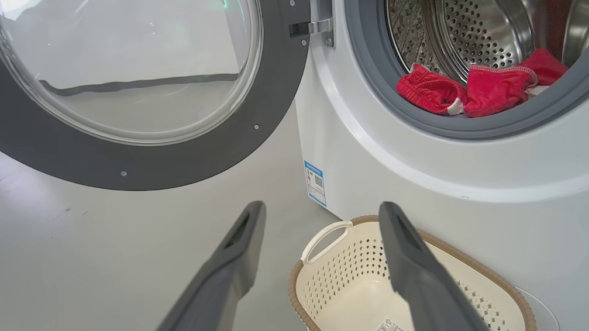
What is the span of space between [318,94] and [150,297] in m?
0.503

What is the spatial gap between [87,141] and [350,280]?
1.503 ft

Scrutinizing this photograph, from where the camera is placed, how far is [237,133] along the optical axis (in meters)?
0.448

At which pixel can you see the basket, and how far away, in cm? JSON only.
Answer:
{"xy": [348, 298], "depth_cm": 51.2}

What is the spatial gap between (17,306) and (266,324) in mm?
514

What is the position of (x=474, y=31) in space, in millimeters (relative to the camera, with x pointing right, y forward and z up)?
(387, 588, 290)

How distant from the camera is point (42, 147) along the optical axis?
0.319 m

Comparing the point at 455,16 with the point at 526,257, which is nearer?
the point at 526,257

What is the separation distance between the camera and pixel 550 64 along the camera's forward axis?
34.5 centimetres

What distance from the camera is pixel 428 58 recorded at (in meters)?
0.630

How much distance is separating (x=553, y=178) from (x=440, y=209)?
0.149 meters

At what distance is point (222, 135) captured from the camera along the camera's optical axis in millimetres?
437

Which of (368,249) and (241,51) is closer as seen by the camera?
(241,51)

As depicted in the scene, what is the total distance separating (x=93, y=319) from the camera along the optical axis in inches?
21.12

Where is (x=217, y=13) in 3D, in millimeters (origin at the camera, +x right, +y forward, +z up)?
(-102, 377, 201)

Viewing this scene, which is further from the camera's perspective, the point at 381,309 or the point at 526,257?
the point at 381,309

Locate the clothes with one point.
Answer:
(465,90)

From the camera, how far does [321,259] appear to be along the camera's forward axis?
1.508ft

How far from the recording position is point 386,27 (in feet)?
1.469
